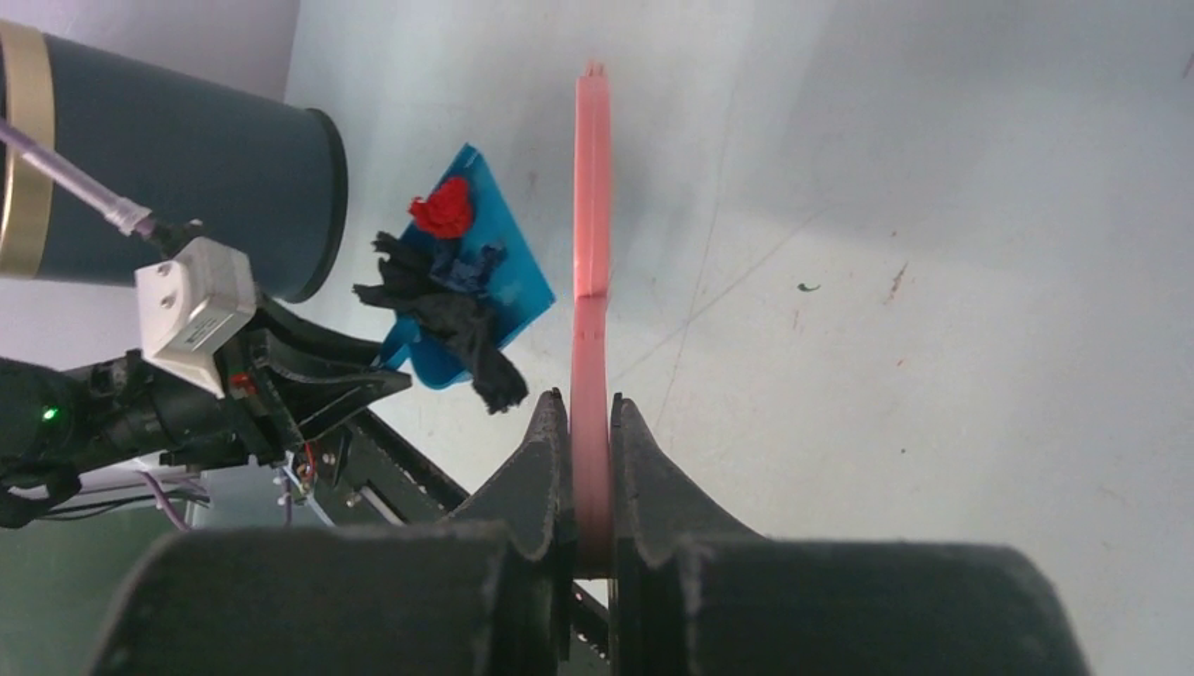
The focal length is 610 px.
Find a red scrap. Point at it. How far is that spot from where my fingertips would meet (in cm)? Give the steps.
Where the fingertips would meet: at (595, 407), depth ≈ 14.9 cm
Red scrap: at (441, 211), depth ≈ 36.5 cm
Forward = object depth - fingertip depth = 36.5 - 14.9 = 21.6 cm
Right of the fingertips ≈ -9.5 cm
Down from the fingertips ≈ -9.3 cm
Total distance = √(forward² + right² + down²) = √(21.6² + (-9.5)² + (-9.3)²) = 25.4 cm
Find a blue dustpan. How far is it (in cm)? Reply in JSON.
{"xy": [520, 295], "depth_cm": 34.2}
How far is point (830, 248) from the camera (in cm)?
32.8
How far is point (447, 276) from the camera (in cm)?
38.0
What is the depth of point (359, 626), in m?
0.032
